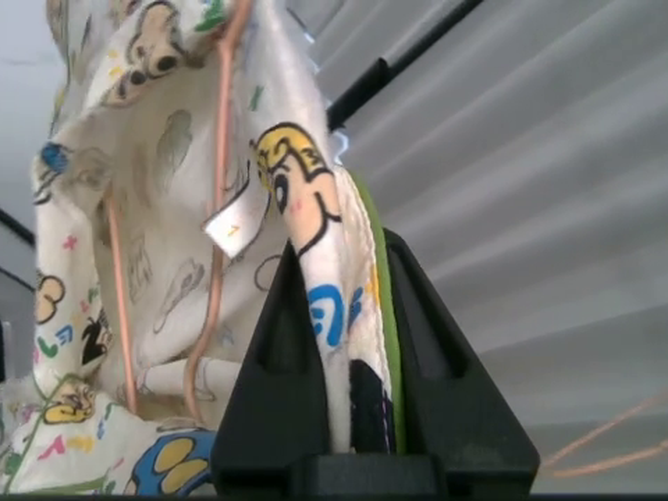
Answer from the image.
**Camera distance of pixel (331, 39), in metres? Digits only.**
1.761

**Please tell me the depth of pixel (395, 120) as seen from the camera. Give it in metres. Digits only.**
1.548

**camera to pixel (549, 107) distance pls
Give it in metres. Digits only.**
1.145

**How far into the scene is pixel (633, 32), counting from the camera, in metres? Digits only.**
0.999

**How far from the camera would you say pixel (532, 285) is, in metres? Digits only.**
1.169

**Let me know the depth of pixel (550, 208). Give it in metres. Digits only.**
1.141

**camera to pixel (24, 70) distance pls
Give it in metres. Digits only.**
1.097

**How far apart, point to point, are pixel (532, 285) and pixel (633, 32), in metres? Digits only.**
0.602

